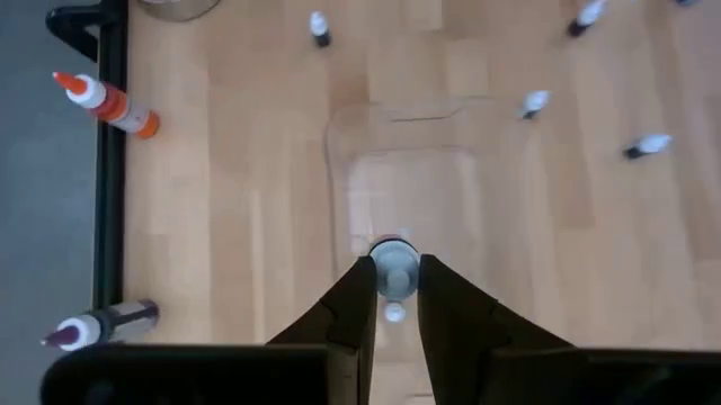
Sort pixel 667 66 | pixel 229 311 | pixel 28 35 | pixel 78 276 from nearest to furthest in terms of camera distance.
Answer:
pixel 229 311 → pixel 667 66 → pixel 78 276 → pixel 28 35

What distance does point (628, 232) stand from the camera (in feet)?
1.30

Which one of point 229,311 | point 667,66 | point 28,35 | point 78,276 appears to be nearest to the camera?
point 229,311

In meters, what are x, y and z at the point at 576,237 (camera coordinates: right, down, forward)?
(0.232, 0.035, 0.396)

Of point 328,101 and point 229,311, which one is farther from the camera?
point 328,101

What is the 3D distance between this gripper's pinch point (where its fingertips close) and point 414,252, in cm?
0.8

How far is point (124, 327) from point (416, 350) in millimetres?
287

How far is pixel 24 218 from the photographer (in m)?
1.29

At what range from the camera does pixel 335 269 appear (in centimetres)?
39.6

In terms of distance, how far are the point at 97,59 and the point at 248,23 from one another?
18.1 centimetres

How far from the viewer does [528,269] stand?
0.39m

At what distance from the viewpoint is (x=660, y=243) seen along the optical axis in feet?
1.29

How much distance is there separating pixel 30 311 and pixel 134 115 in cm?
132.5

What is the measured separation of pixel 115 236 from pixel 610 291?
53.8cm

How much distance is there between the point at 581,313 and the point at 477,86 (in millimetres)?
275

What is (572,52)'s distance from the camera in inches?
16.71

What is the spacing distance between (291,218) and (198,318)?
0.478 feet

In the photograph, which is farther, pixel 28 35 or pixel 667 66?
pixel 28 35

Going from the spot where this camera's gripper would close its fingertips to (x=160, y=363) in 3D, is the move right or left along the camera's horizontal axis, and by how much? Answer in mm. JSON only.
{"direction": "left", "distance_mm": 30}

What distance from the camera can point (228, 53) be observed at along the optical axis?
0.43m

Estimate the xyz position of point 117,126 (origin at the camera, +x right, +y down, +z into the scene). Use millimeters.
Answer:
(-260, -84, 381)

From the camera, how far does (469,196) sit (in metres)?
0.40

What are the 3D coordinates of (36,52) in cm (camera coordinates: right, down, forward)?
(-125.4, -58.9, 138.4)

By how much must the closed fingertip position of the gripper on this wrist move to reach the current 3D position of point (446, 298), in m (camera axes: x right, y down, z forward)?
(0.007, 0.000, -0.034)

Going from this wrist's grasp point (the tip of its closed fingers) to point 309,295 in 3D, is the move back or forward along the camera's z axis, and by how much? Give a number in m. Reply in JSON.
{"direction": "forward", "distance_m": 0.283}

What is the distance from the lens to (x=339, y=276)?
1.295 ft

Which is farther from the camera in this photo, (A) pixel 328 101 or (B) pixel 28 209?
(B) pixel 28 209
